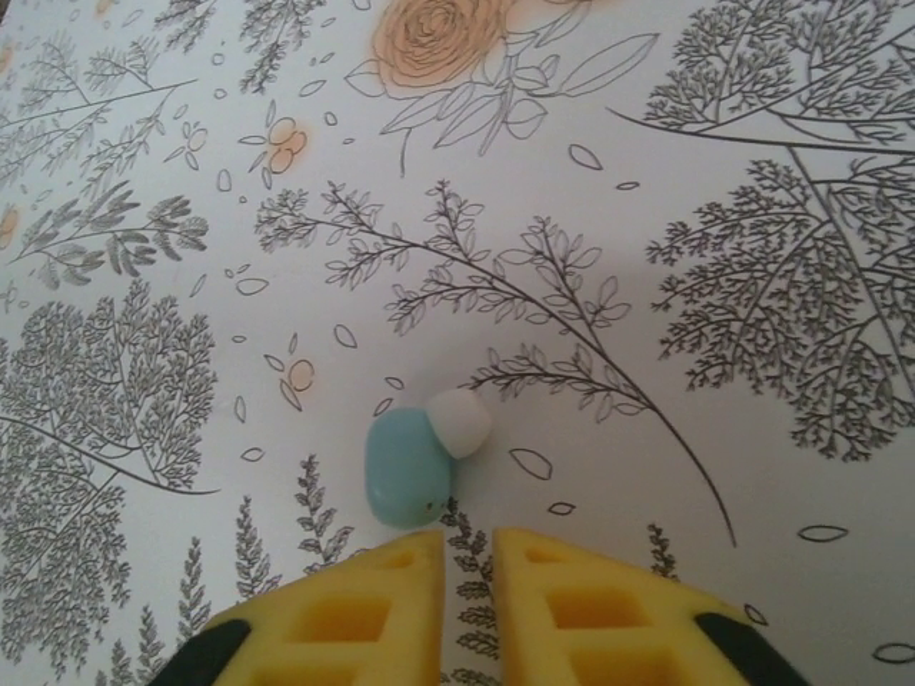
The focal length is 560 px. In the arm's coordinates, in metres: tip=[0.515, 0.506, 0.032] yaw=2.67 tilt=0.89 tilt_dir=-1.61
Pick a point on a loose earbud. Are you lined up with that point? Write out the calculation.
Loose earbud: at (408, 466)
Where the gripper would land, going straight down: (484, 554)
Gap right in the picture ≈ -0.010 m
Gap up in the picture ≈ 0.016 m
Picture right, in the arm's axes = (cos(yaw), sin(yaw)) = (cos(2.67), sin(2.67)) = (-0.891, 0.454)
Picture up, in the arm's axes = (-sin(yaw), cos(yaw)) = (-0.454, -0.891)
Move = gap right × picture right + gap up × picture up = -0.010 × (-0.891, 0.454) + 0.016 × (-0.454, -0.891) = (0.002, -0.019) m
Goal = tip + move = (0.515, 0.506) + (0.002, -0.019) = (0.517, 0.487) m
Length of the move = √(0.002² + (-0.019)²) = 0.019 m
Lined up (within 0.02 m)? 0.019 < 0.02, so yes
